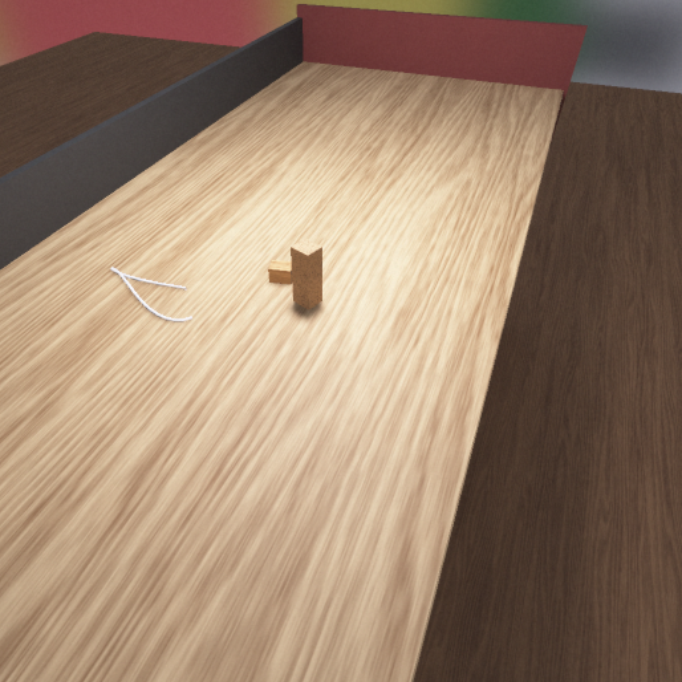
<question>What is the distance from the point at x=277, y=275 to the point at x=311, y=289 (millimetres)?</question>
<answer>92</answer>
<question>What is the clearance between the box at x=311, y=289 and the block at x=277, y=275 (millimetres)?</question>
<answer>34</answer>
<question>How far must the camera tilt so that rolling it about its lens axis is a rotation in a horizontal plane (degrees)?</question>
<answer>48</answer>
